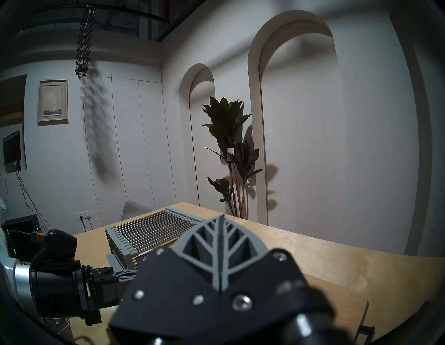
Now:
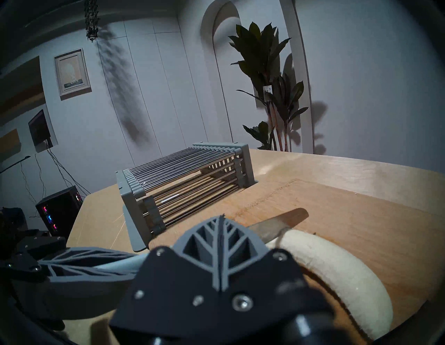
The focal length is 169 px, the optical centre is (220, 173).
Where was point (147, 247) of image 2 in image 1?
hidden
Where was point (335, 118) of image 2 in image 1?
[284, 179]
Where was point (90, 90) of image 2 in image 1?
[66, 122]
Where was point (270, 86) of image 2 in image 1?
[232, 149]
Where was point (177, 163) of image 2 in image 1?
[156, 229]
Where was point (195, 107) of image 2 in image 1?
[166, 152]
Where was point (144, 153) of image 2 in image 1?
[108, 191]
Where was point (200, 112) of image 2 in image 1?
[170, 158]
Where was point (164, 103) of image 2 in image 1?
[136, 145]
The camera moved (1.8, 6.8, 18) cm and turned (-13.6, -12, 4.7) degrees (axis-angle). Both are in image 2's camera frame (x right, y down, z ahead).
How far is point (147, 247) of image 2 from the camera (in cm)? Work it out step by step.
Same point in image 1: hidden, so can't triangulate
Depth by eye ≈ 23.9 cm
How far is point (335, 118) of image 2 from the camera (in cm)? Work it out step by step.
Same point in image 1: (284, 179)
Lens distortion: too large to triangulate
Depth by eye ≈ 130.7 cm
